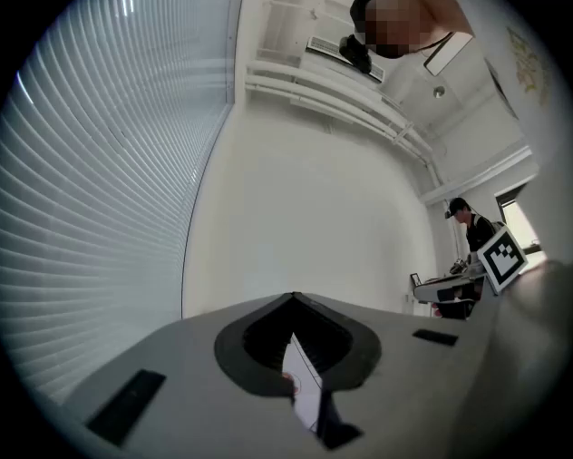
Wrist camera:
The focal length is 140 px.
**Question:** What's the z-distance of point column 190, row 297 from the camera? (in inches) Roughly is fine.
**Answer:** Around 22 inches

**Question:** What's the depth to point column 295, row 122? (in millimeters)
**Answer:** Around 1349 millimeters

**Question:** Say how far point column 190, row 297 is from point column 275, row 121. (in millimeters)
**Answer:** Around 1739 millimeters

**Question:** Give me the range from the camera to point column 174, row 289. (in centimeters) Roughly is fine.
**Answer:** Around 45 centimeters

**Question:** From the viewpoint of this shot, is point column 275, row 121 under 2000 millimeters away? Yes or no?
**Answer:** Yes

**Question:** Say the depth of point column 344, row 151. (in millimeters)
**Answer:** Around 1380 millimeters

